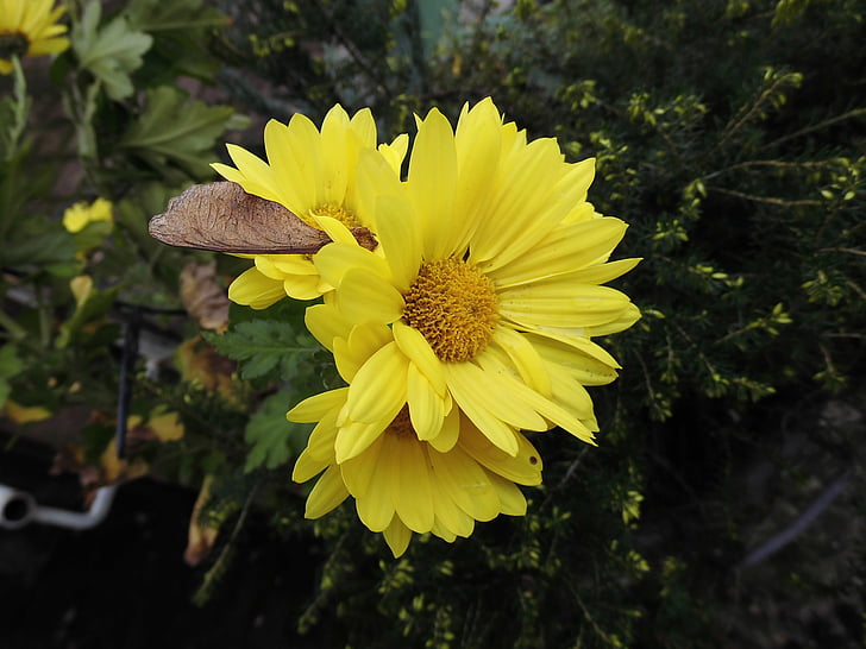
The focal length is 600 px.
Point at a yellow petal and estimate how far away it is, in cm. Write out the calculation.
Location: (434, 184)
Edges: (432, 109), (435, 258)
Size in pixels = sqrt((435 - 432)^2 + (258 - 109)^2) = 149 px
Physical size ≈ 2.5 cm
Depth = focal length * physical size / size in pixels = 600 * 2.5 / 149 = 10.1 cm
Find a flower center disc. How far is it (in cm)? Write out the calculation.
Location: (452, 308)
Edges: (433, 262), (471, 358)
Size in pixels = sqrt((471 - 433)^2 + (358 - 262)^2) = 103 px
Physical size ≈ 1.9 cm
Depth = focal length * physical size / size in pixels = 600 * 1.9 / 103 = 11.1 cm
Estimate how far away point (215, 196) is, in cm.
9.7
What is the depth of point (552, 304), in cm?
11.3
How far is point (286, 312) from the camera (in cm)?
12.3
